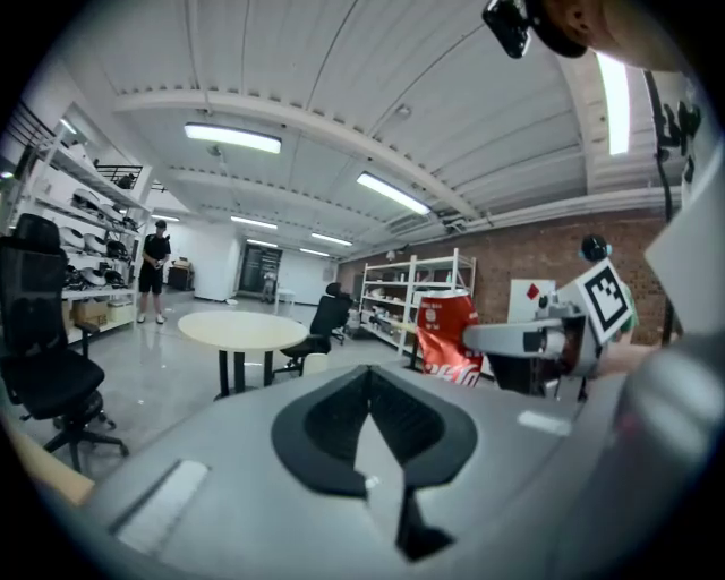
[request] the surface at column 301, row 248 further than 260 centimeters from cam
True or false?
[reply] True
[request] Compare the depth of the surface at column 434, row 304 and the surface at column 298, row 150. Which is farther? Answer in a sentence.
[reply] Of the two, the surface at column 434, row 304 and the surface at column 298, row 150, the farther is the surface at column 298, row 150.
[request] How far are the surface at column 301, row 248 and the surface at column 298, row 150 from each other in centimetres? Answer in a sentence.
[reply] The distance of the surface at column 301, row 248 from the surface at column 298, row 150 is about 391 centimeters.
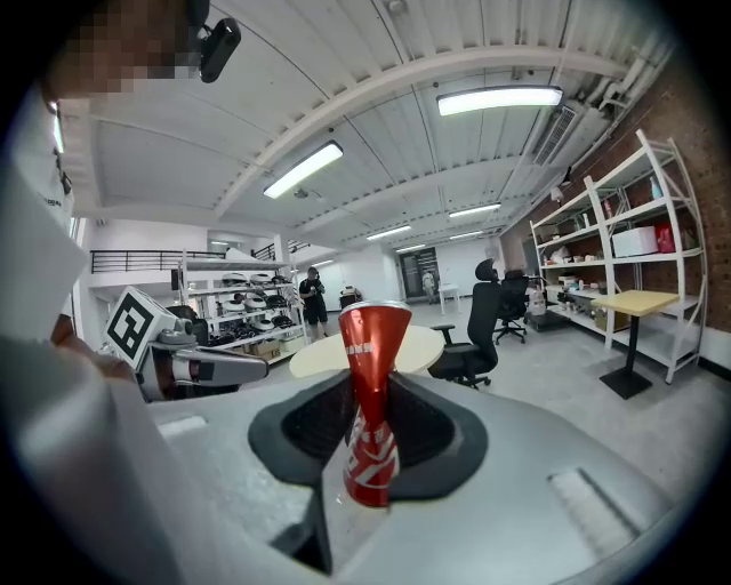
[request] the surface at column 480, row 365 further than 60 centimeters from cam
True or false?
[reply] True
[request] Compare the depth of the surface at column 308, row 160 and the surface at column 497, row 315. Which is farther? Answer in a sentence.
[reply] Of the two, the surface at column 308, row 160 and the surface at column 497, row 315, the farther is the surface at column 308, row 160.
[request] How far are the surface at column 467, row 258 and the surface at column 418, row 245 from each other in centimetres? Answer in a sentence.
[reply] The distance of the surface at column 467, row 258 from the surface at column 418, row 245 is about 159 centimeters.
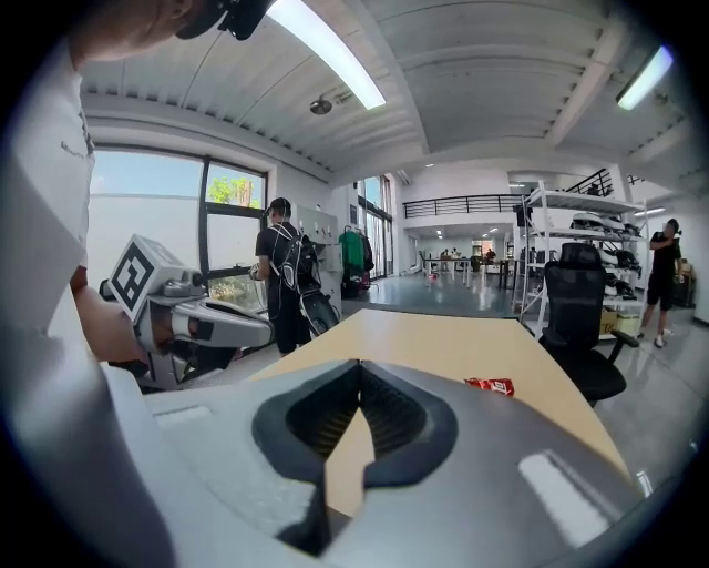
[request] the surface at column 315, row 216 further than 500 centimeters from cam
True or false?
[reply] False
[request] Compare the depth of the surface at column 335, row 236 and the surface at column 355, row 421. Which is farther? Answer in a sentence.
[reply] Of the two, the surface at column 335, row 236 and the surface at column 355, row 421, the farther is the surface at column 335, row 236.
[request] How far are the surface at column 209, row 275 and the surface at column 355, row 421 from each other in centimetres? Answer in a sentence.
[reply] The distance of the surface at column 209, row 275 from the surface at column 355, row 421 is about 224 centimeters.
